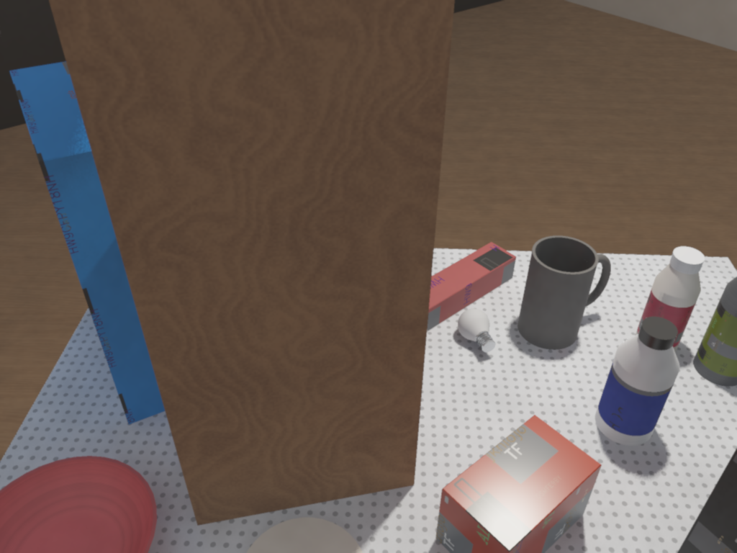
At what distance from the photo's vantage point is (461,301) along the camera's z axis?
78.5 cm

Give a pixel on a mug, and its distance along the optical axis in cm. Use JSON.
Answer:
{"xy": [559, 290], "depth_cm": 69.1}

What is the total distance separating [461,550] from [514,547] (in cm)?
6.6

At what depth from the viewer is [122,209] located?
373 millimetres

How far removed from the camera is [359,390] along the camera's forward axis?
0.51 meters

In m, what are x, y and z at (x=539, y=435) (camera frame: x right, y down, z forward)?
(0.145, 0.134, 0.559)

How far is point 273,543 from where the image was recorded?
0.56 meters

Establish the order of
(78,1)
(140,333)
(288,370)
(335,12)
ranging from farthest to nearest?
(140,333) → (288,370) → (335,12) → (78,1)

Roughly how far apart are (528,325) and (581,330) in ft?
0.24

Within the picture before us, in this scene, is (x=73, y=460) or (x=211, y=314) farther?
(x=73, y=460)

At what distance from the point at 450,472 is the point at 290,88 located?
40.5 cm

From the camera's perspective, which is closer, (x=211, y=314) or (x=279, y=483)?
(x=211, y=314)

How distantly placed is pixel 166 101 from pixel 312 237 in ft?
0.39

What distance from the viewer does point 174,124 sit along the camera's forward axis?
34.9 cm

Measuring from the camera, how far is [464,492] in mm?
515

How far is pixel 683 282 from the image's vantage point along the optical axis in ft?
2.22

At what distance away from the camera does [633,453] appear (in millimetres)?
634

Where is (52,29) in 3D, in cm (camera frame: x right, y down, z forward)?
(-118.5, -92.6, 247.6)
